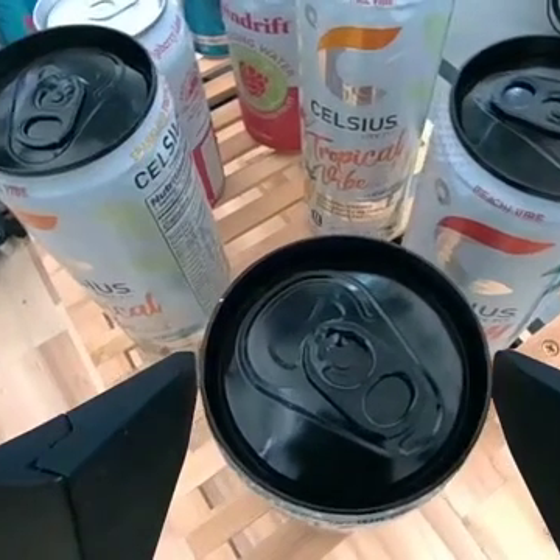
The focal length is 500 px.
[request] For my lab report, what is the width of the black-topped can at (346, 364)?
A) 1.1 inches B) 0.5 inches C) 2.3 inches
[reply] C
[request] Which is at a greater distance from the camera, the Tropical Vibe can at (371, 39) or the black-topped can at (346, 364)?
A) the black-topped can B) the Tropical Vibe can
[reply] B
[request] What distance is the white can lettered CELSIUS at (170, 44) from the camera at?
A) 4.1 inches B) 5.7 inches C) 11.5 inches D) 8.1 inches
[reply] D
